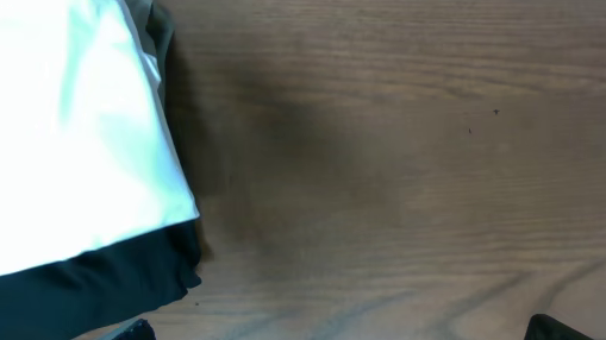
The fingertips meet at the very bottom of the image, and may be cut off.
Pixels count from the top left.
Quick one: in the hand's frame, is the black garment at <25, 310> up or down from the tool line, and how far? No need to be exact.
Down: 91 millimetres.
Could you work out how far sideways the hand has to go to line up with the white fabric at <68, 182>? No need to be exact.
Left: 152 millimetres.
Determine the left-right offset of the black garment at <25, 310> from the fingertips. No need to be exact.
Left: 187 millimetres.
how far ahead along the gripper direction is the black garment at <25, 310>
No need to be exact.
109 millimetres.
